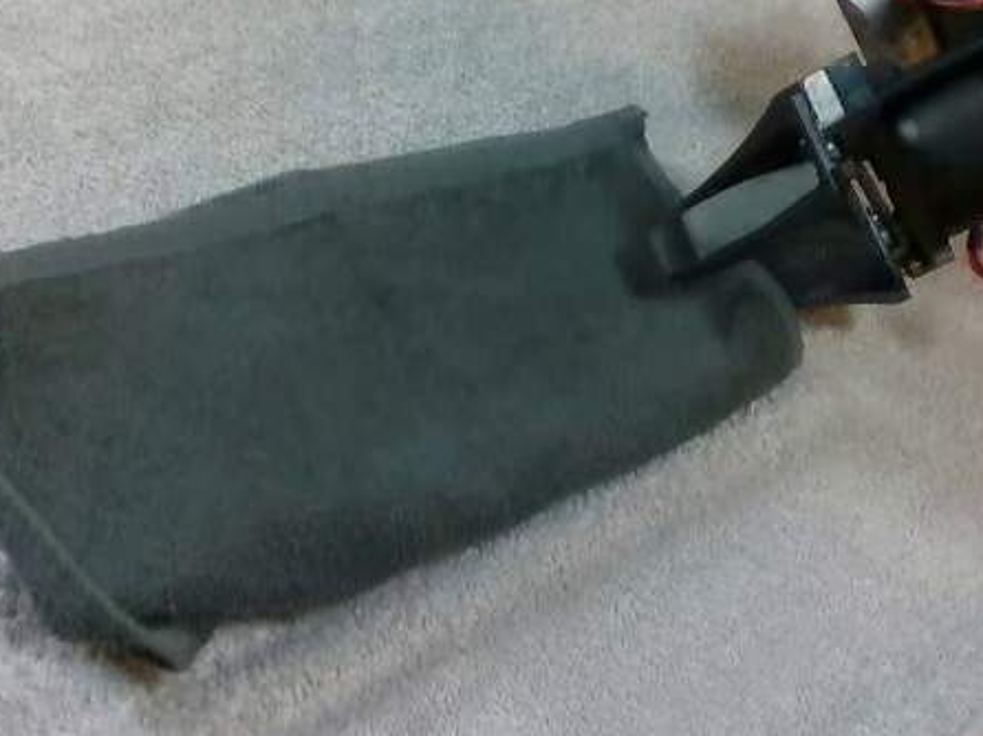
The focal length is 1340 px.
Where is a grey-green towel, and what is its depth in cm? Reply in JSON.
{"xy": [232, 408], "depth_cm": 36.1}
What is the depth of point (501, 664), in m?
0.38
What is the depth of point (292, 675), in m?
0.35
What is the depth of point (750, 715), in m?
0.41
